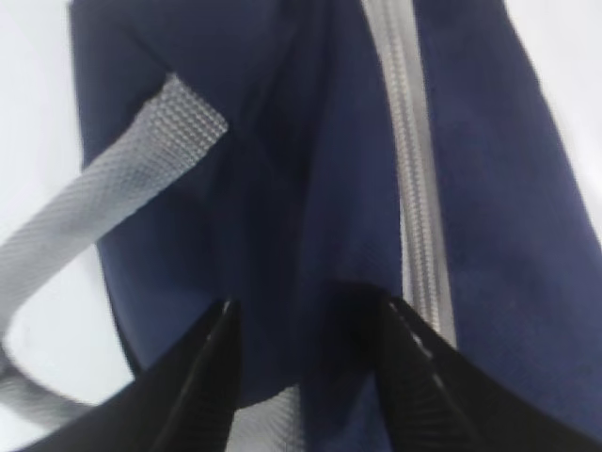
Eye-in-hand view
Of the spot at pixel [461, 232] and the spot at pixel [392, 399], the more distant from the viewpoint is the spot at pixel [461, 232].
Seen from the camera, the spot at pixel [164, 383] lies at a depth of 78 mm.
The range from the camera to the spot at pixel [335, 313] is 127 mm.
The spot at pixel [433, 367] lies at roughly 84 mm from the camera.
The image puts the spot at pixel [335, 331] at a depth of 126 mm.
